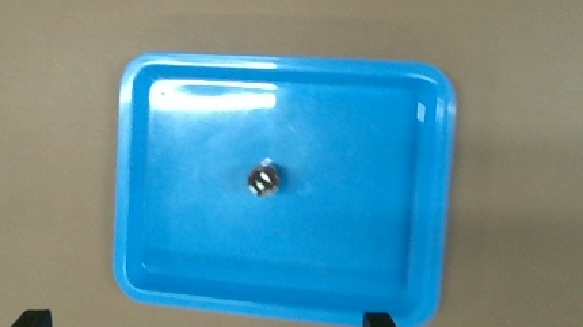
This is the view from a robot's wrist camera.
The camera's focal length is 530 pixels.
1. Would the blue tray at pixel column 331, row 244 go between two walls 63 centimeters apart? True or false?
True
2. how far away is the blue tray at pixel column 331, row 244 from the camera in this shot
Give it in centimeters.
Somewhere near 55 centimeters.
